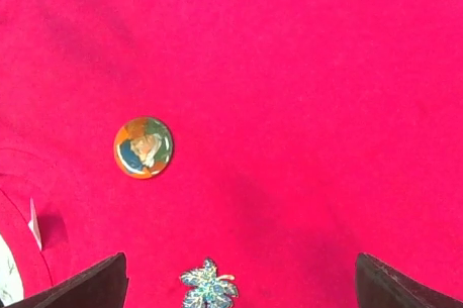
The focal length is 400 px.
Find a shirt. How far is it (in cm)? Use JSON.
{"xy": [353, 100], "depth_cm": 24.6}
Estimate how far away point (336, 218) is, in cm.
24.5
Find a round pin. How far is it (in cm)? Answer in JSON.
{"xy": [143, 148], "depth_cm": 27.7}
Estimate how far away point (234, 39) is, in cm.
26.6
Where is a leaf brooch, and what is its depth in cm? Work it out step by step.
Pixel: (208, 291)
Edge pixels: (186, 293), (236, 289)
Apparent span = √((236 - 186)² + (293 - 289)²) = 50 px
Real span ≈ 3.4 cm
Distance = focal length × real span / apparent span = 400 × 3.4 / 50 = 27.2 cm
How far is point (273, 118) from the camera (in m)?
0.259
